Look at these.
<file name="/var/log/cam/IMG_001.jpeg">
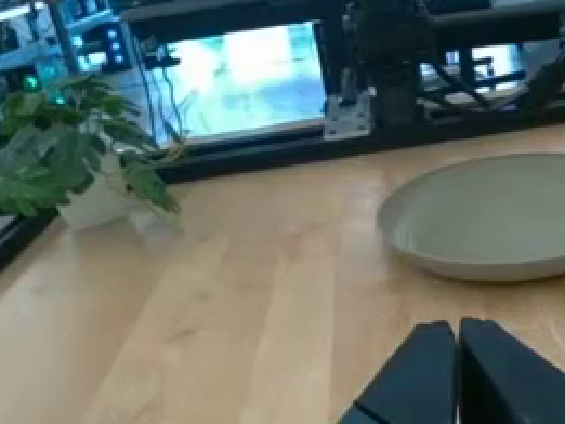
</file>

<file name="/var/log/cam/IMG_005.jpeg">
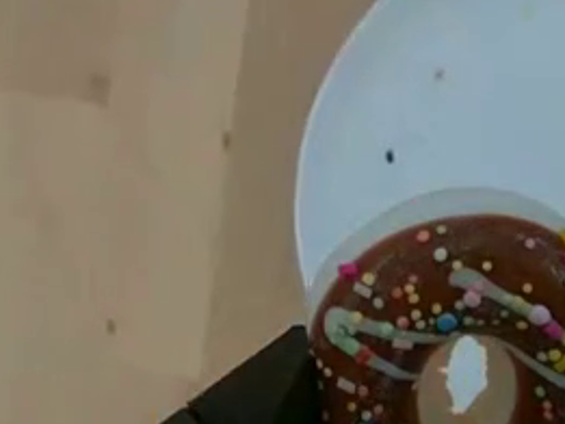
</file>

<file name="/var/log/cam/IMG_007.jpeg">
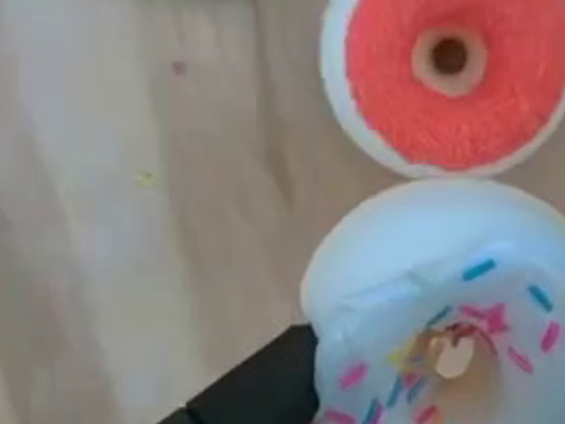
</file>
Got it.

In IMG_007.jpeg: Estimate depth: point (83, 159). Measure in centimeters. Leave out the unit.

15.7

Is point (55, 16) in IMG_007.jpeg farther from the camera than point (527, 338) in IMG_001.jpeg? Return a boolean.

false

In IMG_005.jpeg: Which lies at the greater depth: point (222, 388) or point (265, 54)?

point (265, 54)

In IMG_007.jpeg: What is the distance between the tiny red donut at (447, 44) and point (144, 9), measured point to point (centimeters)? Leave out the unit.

6.2

